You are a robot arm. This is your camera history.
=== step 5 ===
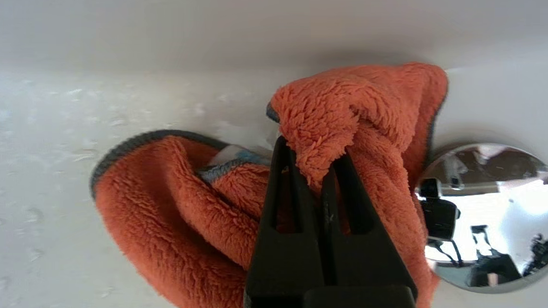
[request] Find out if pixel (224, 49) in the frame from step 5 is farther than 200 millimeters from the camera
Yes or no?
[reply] no
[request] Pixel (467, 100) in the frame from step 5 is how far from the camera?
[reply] I'd estimate 156 millimeters.
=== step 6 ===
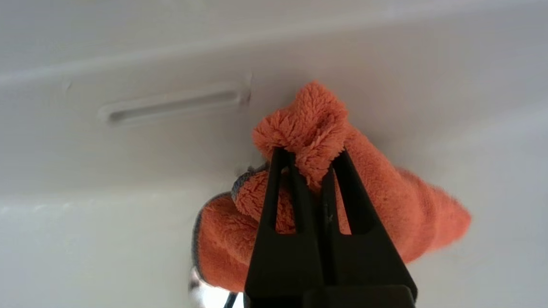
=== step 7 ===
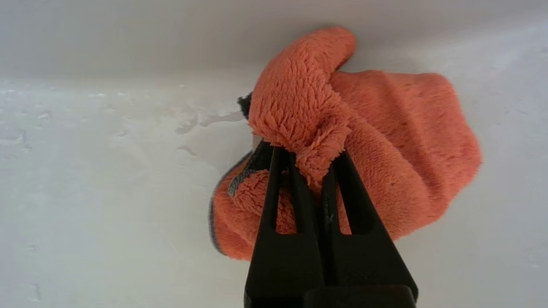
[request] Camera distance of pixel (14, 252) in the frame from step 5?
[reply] 181 millimeters.
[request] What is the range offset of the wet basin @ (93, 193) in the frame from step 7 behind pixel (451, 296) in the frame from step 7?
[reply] It's 34 millimeters deeper.
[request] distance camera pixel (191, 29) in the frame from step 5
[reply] Around 171 millimeters.
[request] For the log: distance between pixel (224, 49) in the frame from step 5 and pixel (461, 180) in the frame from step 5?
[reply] It's about 140 millimeters.
